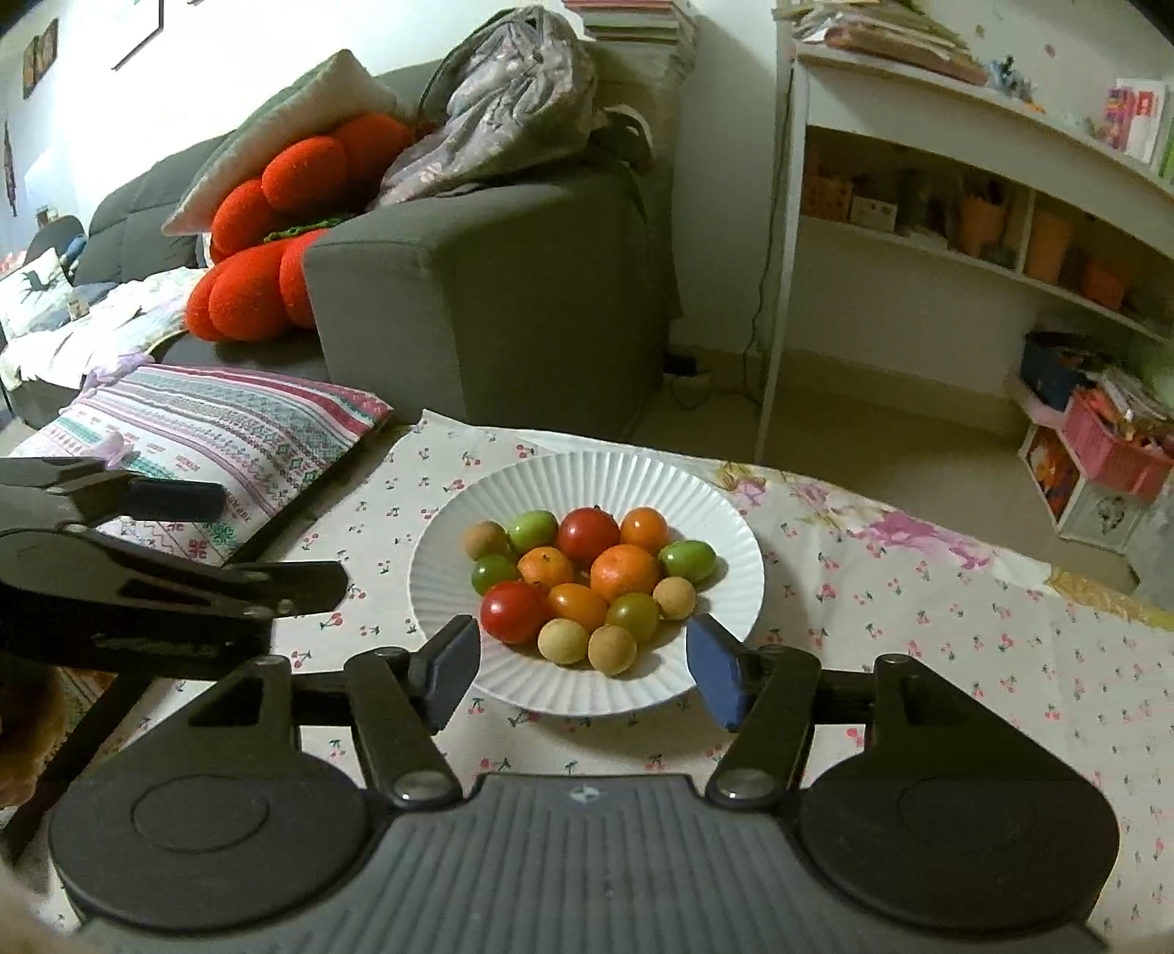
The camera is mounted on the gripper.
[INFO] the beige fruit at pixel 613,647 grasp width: 1 inch
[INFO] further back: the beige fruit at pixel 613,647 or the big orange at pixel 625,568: the big orange
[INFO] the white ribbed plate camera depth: 15 inches
